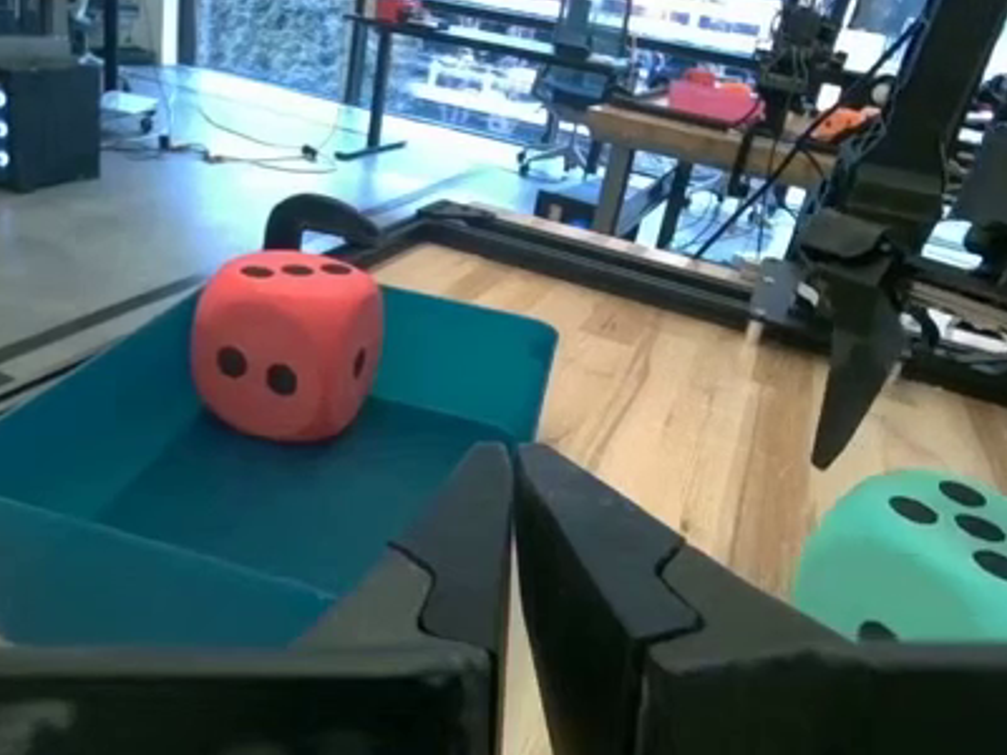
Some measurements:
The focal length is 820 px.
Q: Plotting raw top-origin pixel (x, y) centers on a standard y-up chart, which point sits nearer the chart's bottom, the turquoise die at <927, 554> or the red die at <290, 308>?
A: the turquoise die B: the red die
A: B
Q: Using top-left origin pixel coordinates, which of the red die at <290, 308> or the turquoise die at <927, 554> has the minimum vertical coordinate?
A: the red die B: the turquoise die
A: A
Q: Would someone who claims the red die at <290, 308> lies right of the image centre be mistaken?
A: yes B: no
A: A
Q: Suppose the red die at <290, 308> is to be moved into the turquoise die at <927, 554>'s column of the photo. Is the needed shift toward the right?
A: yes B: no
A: A
